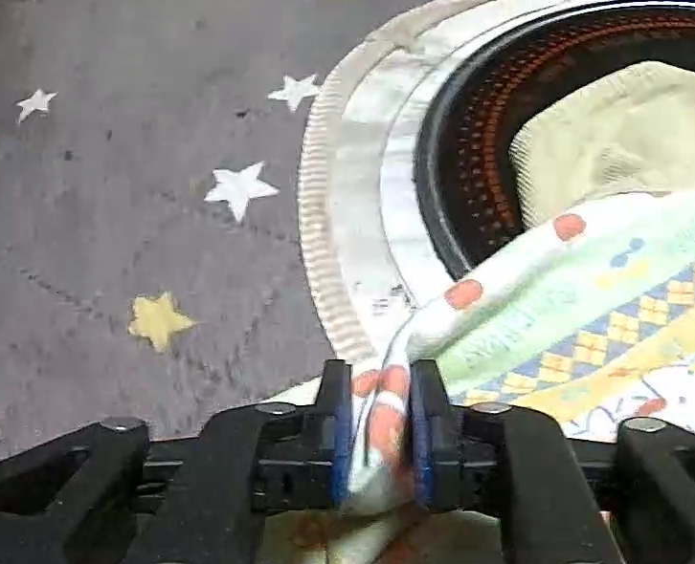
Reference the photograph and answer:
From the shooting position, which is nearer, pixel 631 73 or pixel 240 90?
pixel 631 73

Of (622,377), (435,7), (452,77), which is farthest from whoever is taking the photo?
(435,7)

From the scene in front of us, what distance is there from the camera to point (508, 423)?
0.105 m

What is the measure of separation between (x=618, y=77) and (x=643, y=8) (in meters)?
0.100

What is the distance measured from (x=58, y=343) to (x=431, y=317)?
12.2 cm

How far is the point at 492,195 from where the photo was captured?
0.784ft

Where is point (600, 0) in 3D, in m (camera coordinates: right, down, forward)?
(0.125, -0.137, 0.316)

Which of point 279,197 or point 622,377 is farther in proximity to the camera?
point 279,197

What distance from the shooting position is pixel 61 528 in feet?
0.225

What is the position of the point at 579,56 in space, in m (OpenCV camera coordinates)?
(0.101, -0.097, 0.287)

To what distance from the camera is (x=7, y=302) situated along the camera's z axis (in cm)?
23.2

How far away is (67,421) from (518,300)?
0.433 feet

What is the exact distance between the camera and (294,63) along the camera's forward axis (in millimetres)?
304

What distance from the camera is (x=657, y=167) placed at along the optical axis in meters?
0.219

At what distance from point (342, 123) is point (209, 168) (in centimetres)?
5.4

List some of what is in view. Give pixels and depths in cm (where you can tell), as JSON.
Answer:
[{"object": "black round disc", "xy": [469, 145], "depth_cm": 25.7}, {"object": "grey star-printed cover", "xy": [38, 203], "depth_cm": 26.5}, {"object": "white ring", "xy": [373, 107]}]

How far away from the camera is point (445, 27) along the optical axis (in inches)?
12.19

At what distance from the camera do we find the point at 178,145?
10.88 inches
